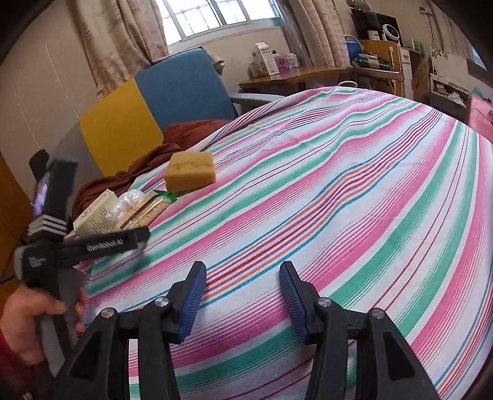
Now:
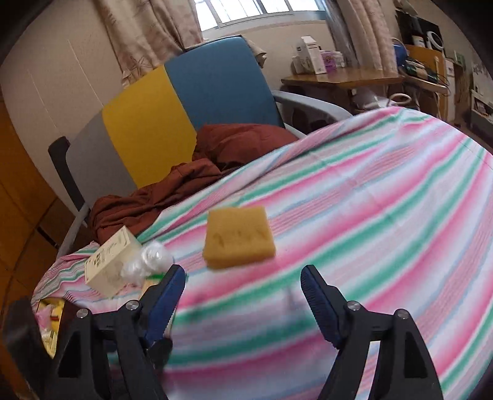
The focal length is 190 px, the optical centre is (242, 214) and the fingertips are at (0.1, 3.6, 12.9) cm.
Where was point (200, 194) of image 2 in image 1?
[166, 163]
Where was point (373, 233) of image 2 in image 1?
[289, 153]
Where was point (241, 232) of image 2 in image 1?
[193, 163]
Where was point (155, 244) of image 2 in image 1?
[132, 190]
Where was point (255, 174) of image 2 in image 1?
[206, 143]
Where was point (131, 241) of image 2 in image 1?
[114, 195]
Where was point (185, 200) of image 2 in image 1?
[154, 169]
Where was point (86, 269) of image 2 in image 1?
[75, 223]
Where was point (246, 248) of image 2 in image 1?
[195, 171]
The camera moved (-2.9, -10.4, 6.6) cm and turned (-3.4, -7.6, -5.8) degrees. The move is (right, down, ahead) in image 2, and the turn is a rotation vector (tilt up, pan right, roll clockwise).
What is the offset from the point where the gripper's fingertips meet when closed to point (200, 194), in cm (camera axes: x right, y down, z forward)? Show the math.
In image 1: (166, 163)
Lens distortion: too large to triangulate
Estimated depth ~ 29.3 cm
Right of the camera = (x - centre x) * depth / focal length = (200 - 242) * 29.3 / 190 = -6.5 cm
Down from the camera = (y - centre y) * depth / focal length = (194 - 214) * 29.3 / 190 = -3.1 cm
From the fingertips = (right, down, depth) - fingertips = (-6.5, -3.1, 29.3) - (0.1, 3.6, 12.9) = (-6.6, -6.7, 16.4) cm
Between the fingers? no
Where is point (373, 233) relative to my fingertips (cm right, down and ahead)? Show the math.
In image 1: (289, 153)
Lens distortion: too large to triangulate
Estimated depth ~ 15.4 cm
Right of the camera ~ 13.0 cm
Down from the camera ~ 1.9 cm
From the fingertips = (right, down, depth) - fingertips = (13.0, 1.9, 15.4) - (0.1, 3.6, 12.9) = (12.9, -1.7, 2.5) cm
Between the fingers? no
